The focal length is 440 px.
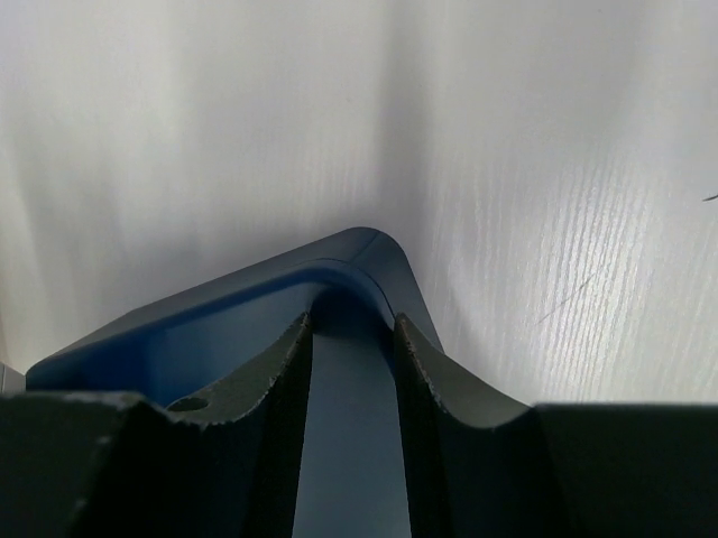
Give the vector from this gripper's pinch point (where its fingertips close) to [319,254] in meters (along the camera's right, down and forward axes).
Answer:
(-0.013, -0.023, 0.020)

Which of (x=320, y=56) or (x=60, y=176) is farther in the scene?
(x=60, y=176)

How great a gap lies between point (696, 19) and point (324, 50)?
0.431 feet

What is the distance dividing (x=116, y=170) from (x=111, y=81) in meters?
0.042

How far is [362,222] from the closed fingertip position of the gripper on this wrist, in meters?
0.061

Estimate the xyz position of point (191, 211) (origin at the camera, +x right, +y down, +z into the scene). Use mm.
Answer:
(-83, -28, 215)

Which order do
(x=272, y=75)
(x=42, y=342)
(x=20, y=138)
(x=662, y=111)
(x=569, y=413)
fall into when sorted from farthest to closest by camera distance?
(x=42, y=342) > (x=20, y=138) > (x=272, y=75) > (x=662, y=111) > (x=569, y=413)

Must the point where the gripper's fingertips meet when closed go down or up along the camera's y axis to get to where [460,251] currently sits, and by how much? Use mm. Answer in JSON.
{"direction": "up", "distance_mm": 25}

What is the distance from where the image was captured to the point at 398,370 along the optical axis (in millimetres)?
112

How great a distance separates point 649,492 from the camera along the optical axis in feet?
0.100

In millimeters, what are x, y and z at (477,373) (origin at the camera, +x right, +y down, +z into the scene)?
(55, 50, 208)

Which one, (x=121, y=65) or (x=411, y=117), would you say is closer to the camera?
(x=411, y=117)

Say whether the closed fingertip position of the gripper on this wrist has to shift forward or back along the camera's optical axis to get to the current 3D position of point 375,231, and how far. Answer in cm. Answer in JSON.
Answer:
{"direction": "forward", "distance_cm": 4.4}

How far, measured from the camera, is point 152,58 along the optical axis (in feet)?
0.639

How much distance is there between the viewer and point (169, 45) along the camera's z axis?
191mm

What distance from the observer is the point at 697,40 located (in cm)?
14.9

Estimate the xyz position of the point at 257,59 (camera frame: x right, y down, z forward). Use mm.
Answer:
(-44, -88, 184)

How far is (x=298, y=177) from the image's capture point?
197 millimetres

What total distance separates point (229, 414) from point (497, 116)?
0.152 meters

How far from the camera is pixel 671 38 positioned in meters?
0.150

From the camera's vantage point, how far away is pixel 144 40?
0.632ft

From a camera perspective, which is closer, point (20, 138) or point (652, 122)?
point (652, 122)

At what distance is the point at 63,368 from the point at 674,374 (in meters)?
0.265

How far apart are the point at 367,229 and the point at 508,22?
96 millimetres

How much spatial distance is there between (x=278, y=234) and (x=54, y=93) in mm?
130

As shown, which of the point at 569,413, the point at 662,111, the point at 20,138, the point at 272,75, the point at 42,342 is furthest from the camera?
the point at 42,342

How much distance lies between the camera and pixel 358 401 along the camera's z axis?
0.493 ft
